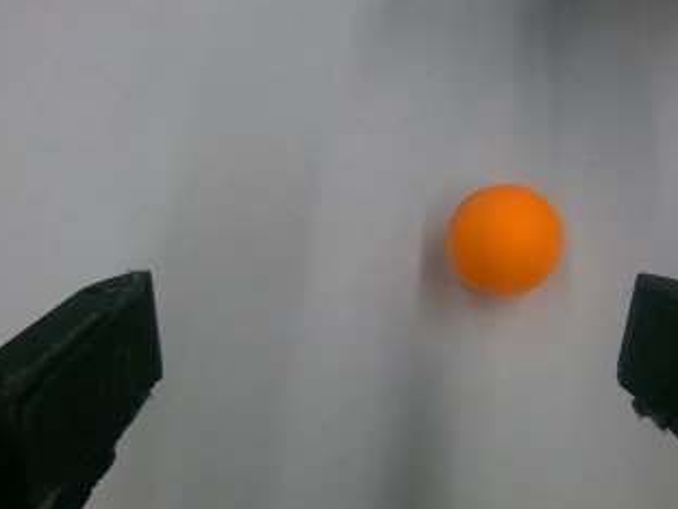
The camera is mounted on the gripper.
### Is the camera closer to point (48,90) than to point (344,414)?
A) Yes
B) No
B

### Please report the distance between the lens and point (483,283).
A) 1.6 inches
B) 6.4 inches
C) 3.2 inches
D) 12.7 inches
B

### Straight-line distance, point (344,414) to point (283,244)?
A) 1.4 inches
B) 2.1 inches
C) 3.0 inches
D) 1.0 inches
C

